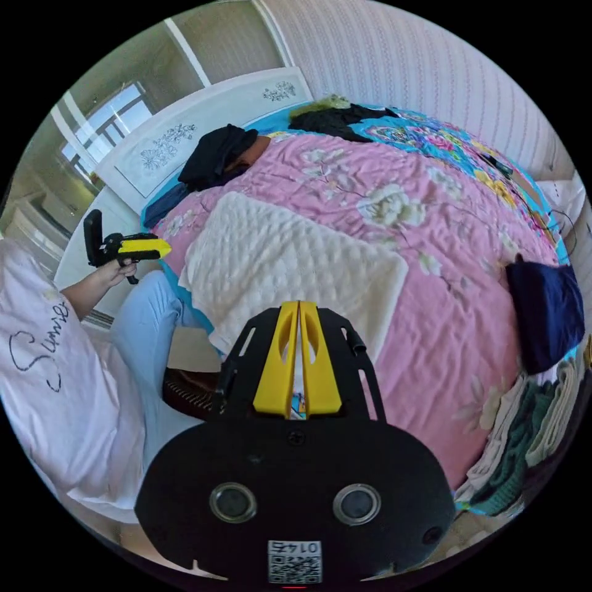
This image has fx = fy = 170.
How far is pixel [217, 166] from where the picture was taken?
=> 49.4 centimeters
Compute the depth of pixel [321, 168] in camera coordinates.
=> 45.0 centimeters
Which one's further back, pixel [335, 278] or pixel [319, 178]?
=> pixel [319, 178]
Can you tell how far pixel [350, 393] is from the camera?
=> 6.1 centimeters
